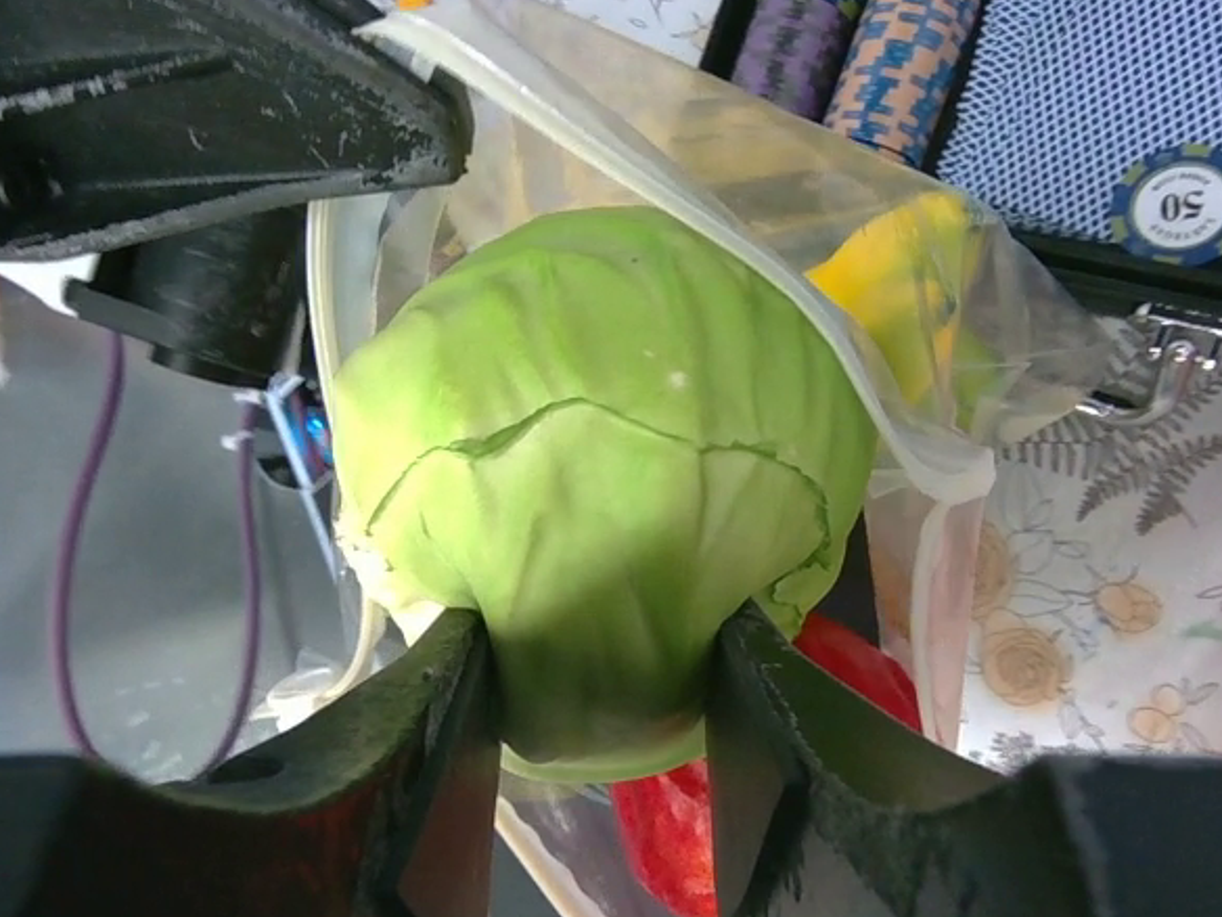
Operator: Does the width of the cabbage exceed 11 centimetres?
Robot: no
